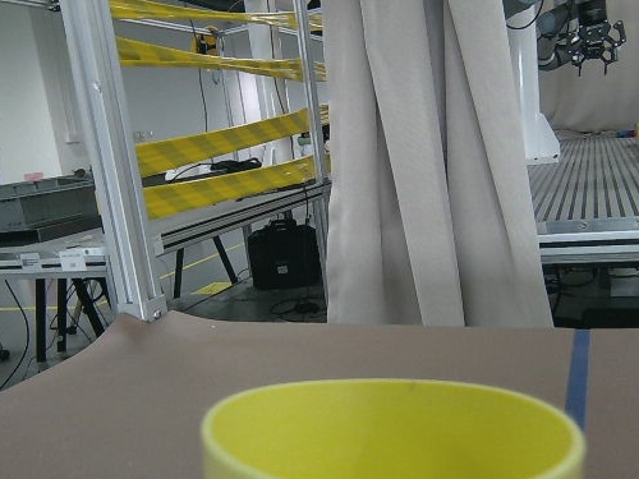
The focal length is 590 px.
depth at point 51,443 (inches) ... 14
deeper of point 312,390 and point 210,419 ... point 312,390
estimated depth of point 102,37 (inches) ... 21
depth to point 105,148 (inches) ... 21
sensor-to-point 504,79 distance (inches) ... 36
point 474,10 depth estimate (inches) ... 36
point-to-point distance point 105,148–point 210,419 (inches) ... 18
